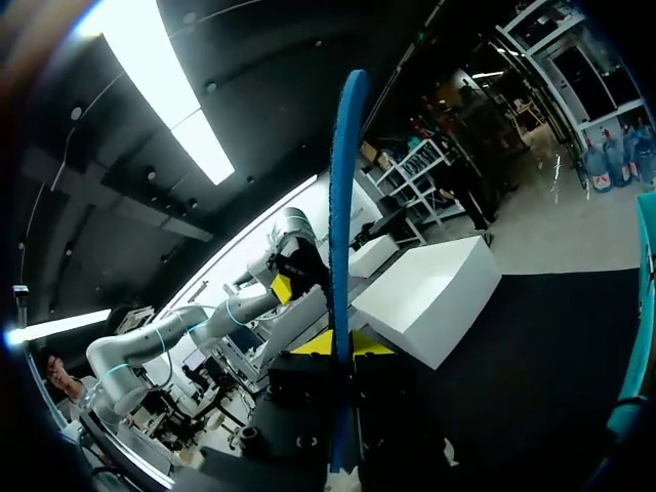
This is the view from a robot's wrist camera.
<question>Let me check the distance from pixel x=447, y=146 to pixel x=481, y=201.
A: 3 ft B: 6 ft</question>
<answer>A: 3 ft</answer>
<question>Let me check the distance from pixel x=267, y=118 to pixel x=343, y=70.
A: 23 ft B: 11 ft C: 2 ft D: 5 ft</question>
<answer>D: 5 ft</answer>
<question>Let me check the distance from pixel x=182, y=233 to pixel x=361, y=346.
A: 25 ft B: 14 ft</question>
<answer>B: 14 ft</answer>
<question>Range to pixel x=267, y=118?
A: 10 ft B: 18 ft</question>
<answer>A: 10 ft</answer>
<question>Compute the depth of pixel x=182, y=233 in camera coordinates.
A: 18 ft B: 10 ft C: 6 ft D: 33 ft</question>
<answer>B: 10 ft</answer>
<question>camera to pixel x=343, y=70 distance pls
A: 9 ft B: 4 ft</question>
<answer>A: 9 ft</answer>
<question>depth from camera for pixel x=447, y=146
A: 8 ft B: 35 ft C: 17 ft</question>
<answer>A: 8 ft</answer>
